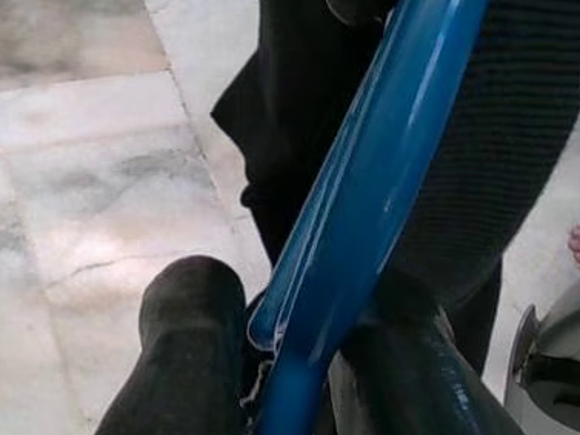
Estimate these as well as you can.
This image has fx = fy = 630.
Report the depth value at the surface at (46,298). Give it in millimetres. 828 mm or so.
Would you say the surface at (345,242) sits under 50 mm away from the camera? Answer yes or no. no
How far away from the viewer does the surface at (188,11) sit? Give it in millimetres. Somewhere near 1101 mm.
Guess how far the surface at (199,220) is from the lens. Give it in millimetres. It's roughly 900 mm from the lens.
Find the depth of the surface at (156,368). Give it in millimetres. Approximately 66 mm.
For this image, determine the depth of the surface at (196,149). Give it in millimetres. Close to 959 mm.
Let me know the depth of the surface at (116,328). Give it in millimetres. 813 mm from the camera.
